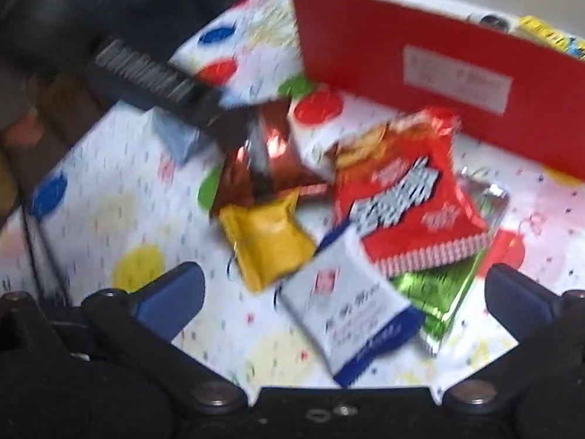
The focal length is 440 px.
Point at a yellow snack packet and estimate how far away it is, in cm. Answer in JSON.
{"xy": [269, 243], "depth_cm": 27.2}
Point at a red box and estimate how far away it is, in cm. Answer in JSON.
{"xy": [384, 8], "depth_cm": 28.7}
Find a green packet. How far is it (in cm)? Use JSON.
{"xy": [436, 291], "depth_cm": 24.4}
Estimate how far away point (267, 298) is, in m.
0.269
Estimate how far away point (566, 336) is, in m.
0.070
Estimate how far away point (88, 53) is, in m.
0.117
